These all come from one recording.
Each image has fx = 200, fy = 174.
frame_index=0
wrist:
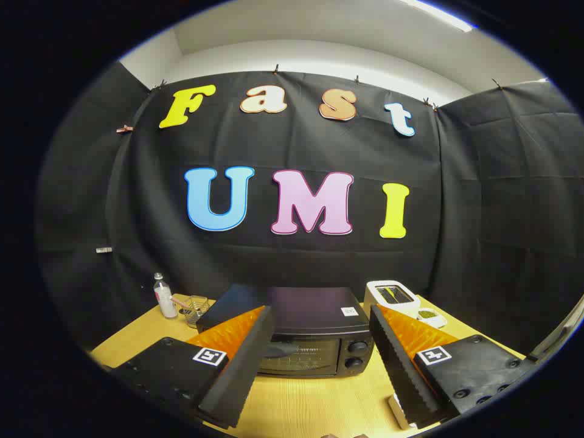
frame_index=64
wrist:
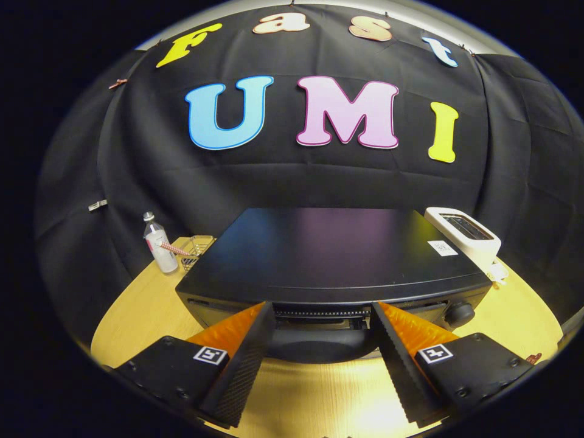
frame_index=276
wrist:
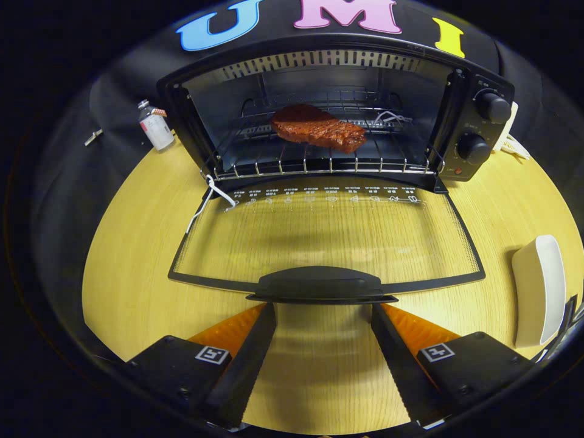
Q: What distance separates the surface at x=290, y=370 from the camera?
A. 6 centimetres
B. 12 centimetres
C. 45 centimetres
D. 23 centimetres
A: B
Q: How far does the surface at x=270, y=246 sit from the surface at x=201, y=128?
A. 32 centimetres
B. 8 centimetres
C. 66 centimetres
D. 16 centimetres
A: D
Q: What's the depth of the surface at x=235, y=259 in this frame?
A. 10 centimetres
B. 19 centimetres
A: B
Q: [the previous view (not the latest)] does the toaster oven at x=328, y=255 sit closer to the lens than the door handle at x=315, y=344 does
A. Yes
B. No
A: B
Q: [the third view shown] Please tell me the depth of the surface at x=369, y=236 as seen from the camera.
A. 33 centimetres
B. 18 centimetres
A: B
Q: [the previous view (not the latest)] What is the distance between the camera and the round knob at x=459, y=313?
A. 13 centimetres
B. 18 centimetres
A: A
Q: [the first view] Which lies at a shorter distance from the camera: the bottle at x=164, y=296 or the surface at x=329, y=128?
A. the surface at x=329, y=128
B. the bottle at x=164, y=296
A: B
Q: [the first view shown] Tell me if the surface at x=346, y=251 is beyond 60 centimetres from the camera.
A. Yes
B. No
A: A
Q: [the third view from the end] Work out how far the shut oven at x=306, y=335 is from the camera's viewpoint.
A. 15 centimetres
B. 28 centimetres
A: B
